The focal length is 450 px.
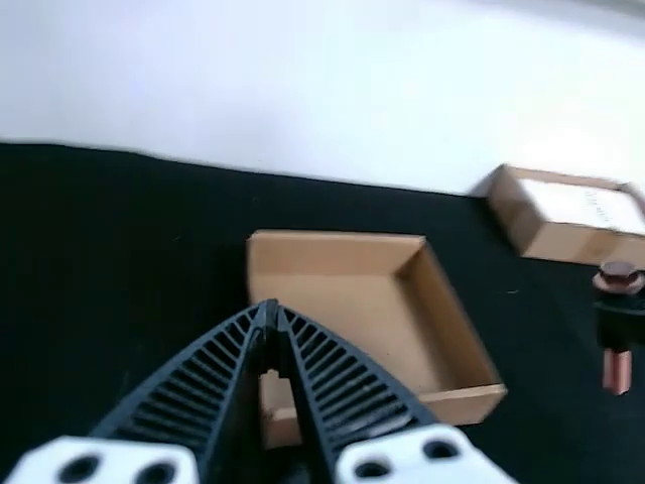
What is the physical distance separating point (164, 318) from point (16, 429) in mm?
112

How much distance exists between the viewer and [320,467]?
0.08 meters

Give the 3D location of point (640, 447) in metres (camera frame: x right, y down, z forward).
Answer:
(0.208, 0.136, 0.296)

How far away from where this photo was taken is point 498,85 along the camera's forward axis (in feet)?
1.62

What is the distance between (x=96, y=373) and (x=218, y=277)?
0.12 metres

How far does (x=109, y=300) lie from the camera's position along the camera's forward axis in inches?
13.66

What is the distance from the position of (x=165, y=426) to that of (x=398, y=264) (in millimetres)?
344

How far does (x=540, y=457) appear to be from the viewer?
11.33 inches

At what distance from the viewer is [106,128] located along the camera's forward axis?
449 millimetres

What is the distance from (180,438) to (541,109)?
0.55 m

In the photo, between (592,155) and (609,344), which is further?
(592,155)

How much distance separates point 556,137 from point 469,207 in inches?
5.22

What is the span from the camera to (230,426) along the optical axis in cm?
9.0

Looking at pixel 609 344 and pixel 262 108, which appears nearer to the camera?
pixel 609 344

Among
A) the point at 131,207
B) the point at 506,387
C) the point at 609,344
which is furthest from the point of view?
the point at 131,207

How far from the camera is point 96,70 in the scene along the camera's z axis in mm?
415

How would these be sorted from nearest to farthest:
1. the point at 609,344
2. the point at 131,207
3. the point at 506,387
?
the point at 609,344, the point at 506,387, the point at 131,207

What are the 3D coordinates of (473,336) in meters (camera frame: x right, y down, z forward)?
(0.111, 0.071, 0.335)

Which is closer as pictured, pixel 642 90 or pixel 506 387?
pixel 506 387

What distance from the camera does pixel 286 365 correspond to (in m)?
0.11

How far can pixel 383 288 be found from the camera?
0.40m

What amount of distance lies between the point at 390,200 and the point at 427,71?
0.15 meters

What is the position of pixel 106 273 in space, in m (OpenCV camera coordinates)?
(-0.176, 0.028, 0.371)
